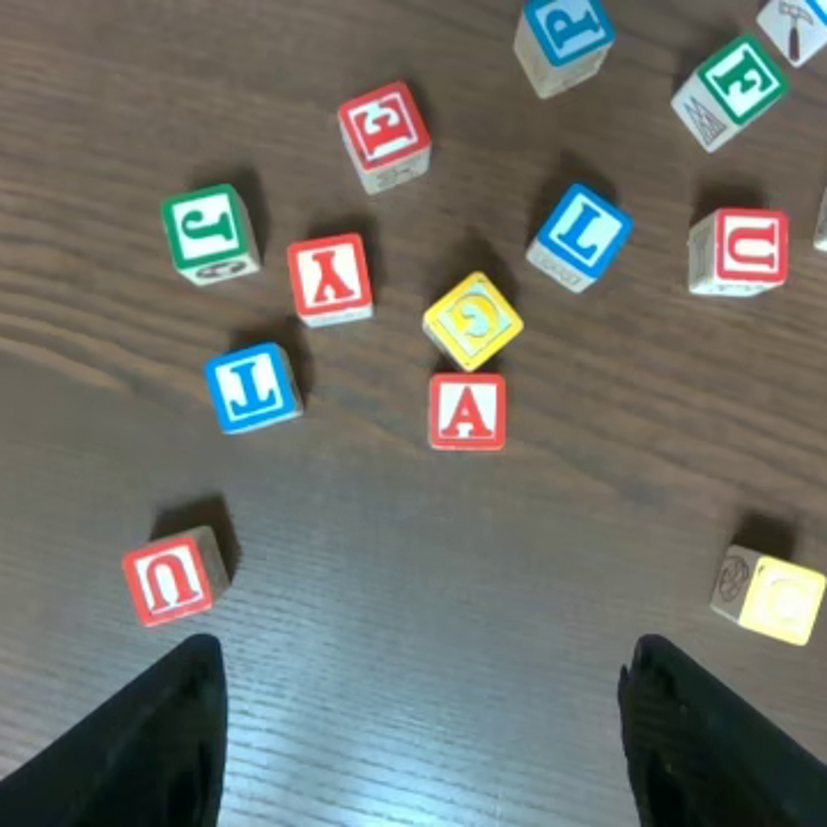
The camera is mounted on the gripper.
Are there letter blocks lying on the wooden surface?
Yes, there are
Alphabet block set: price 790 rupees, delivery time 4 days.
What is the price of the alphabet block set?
The alphabet block set costs 790 rupees.
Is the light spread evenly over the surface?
No, there is a bright reflection near the bottom of the photo.
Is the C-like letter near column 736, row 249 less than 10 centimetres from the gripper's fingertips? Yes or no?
No.
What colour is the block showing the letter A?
Red and white
